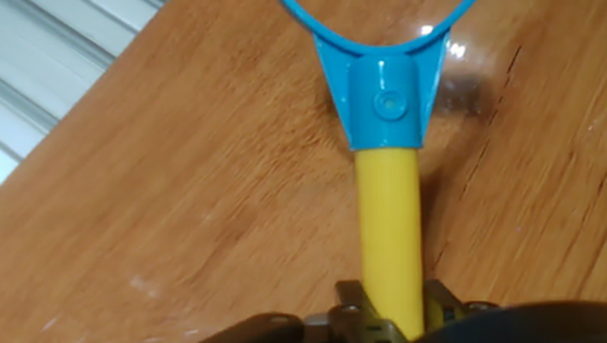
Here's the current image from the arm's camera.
Need to know if pixel (47, 339) is further from the camera than pixel (396, 286).
=> yep
If I'm looking through this camera, how far away is pixel (438, 216)?
=> 320 mm or so.
What distance is pixel (217, 285) from the camera at?
=> About 309 mm from the camera.
How far away does pixel (446, 72) sit from the point where this was shot?
=> It's 347 mm away.
I'm checking: pixel (180, 171) further than 600 mm from the camera?
=> nope
How far into the scene is pixel (148, 334), counting from the camera?
=> 301 mm.
